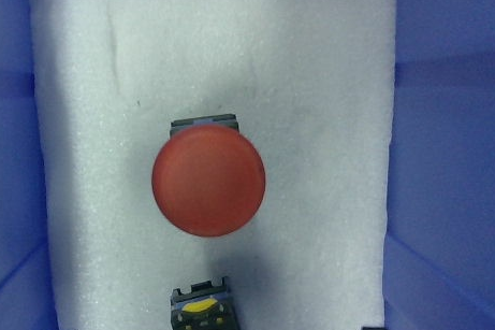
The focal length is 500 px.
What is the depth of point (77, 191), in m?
0.246
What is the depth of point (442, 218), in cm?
19.6
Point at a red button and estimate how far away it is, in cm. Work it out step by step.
Position in the image: (209, 175)
Edge pixels: (153, 180), (264, 180)
Apparent span = 264 - 153 = 111 px
Real span: about 3.7 cm
Distance = focal length * real span / apparent span = 500 * 3.7 / 111 = 16.7 cm
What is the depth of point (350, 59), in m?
0.235
